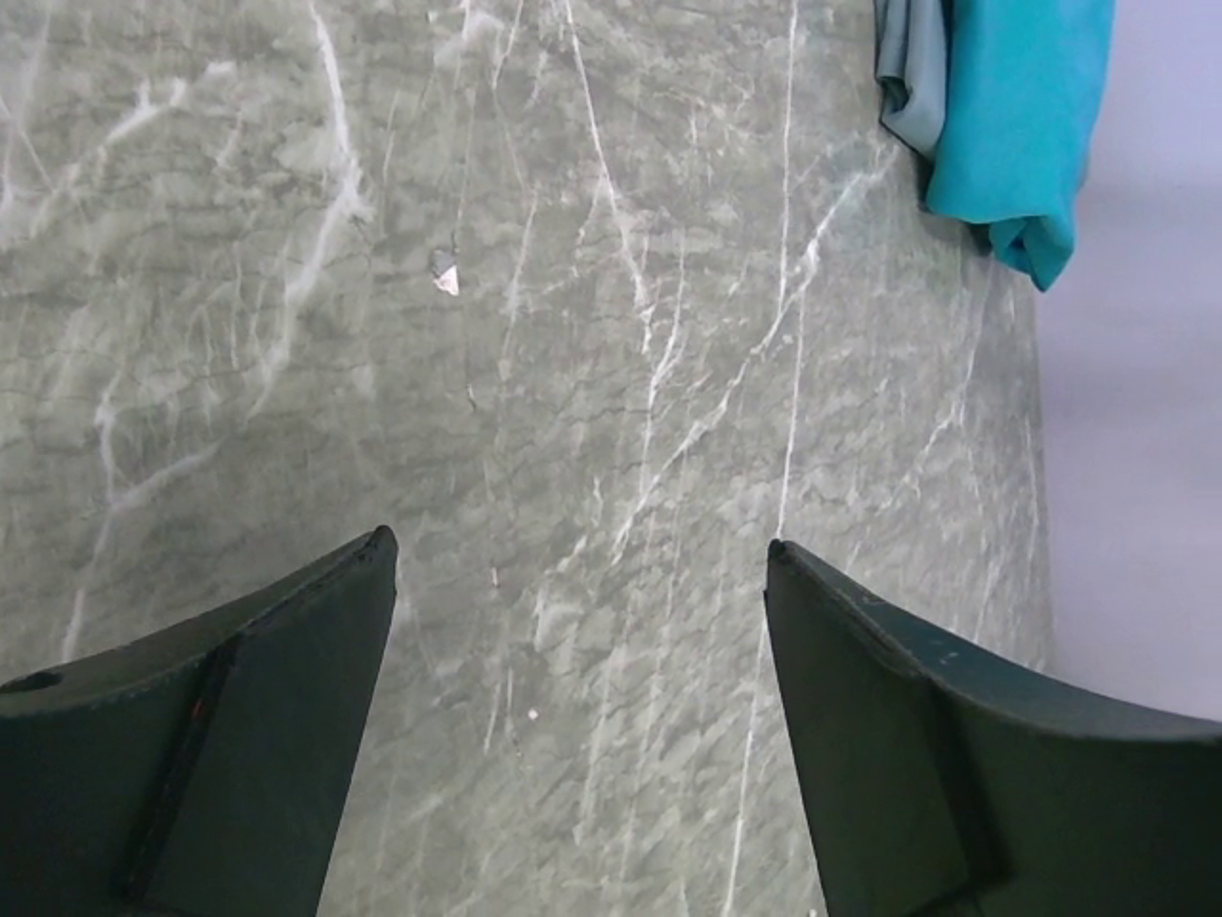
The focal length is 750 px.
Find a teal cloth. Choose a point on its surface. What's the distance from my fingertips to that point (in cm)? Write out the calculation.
Where the fingertips would meet: at (578, 552), depth ≈ 14.9 cm
Teal cloth: at (1028, 58), depth ≈ 44.6 cm
Ahead = object depth - fingertip depth = 44.6 - 14.9 = 29.7 cm
Right of the fingertips ≈ 25.9 cm
Down from the fingertips ≈ -26.2 cm
Total distance = √(ahead² + right² + down²) = √(29.7² + 25.9² + (-26.2)²) = 47.3 cm
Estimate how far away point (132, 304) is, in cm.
19.1
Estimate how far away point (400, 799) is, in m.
0.241
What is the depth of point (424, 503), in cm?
24.8
